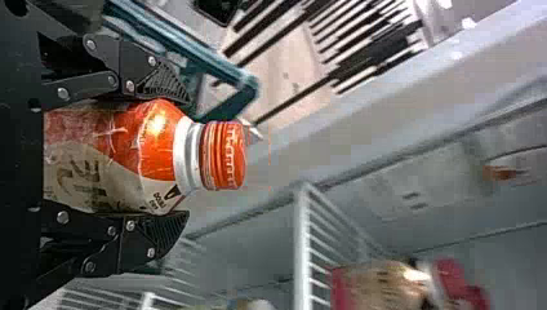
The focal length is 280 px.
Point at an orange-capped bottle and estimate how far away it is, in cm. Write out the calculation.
Position in the image: (132, 156)
Endpoints: (145, 102), (145, 211)
Apparent size = 211 - 102 = 109 px
Actual size ≈ 5.6 cm
Distance from the camera = focal length · actual size / apparent size = 280 · 5.6 / 109 = 14.4 cm
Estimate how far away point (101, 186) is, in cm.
14.1
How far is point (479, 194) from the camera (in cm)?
39.2
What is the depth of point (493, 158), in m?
0.333
